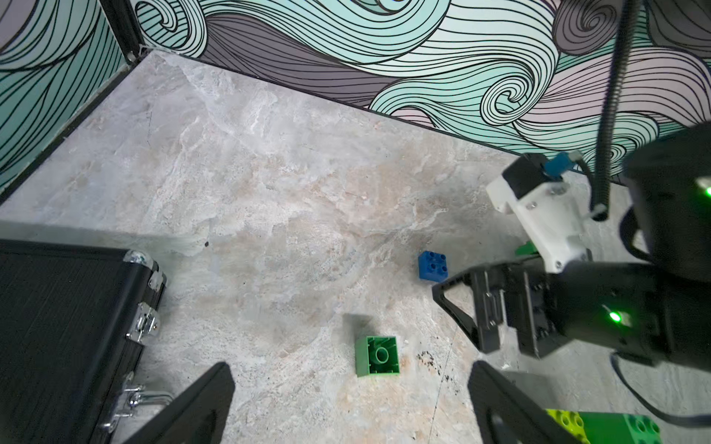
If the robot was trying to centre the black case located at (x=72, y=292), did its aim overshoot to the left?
No.
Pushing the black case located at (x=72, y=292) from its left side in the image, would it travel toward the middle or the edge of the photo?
The middle.
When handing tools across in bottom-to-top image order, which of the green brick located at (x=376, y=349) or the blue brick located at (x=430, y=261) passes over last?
The blue brick.
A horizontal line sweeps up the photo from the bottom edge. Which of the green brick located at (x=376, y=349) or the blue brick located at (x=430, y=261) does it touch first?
The green brick.
